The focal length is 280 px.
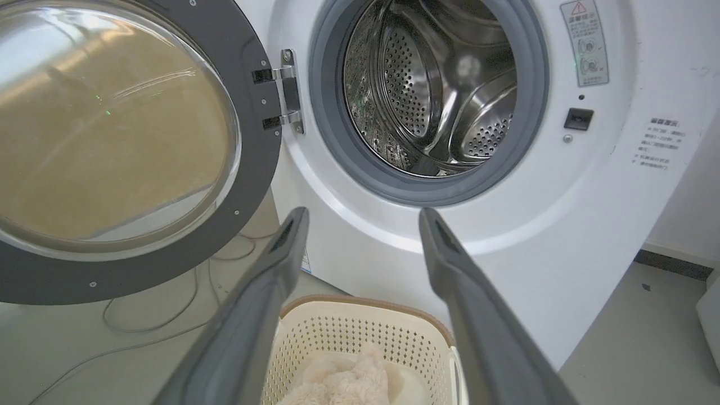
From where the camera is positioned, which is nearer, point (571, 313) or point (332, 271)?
point (571, 313)

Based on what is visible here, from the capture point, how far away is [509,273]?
1.292 feet

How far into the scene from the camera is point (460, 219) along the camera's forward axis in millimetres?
419

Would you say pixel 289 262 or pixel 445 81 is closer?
pixel 289 262

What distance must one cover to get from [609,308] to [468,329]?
2.694 feet

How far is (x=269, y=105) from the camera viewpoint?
17.97 inches

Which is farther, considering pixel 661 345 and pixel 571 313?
pixel 661 345

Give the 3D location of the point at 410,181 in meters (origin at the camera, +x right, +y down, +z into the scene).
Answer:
(0.087, -0.030, 0.468)

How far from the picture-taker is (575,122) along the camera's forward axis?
0.944 ft

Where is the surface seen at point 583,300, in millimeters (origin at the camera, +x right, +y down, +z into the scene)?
(293, 132, 353)

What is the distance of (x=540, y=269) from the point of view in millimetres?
367

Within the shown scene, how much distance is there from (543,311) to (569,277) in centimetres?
7.5

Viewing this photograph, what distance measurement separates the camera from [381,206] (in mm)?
490

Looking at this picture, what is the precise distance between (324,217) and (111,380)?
539 mm

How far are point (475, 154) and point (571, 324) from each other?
0.452 metres

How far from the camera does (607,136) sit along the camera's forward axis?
27.3cm

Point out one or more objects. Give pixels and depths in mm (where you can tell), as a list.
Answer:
- white washing machine (563, 225): 327 mm
- cream perforated basket (315, 320): 517 mm
- washing machine door (253, 169)

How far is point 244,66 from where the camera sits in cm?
41.1
